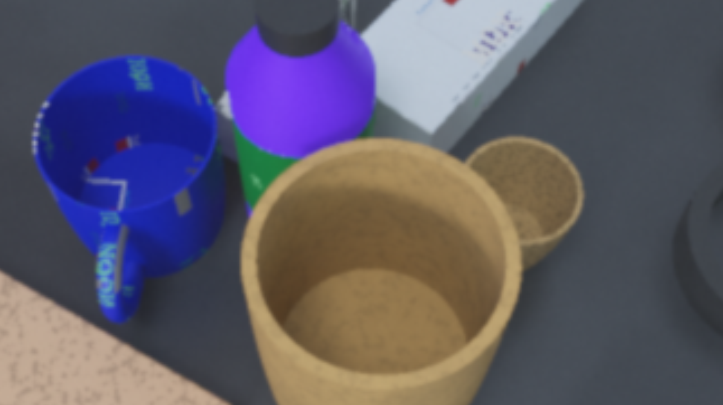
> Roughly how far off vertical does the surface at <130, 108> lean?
3 deg
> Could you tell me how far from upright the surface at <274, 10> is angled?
89 deg
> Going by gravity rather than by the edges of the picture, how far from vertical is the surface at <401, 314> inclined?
90 deg
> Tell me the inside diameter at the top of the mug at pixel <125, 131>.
3 inches
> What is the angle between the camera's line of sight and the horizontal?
61 deg
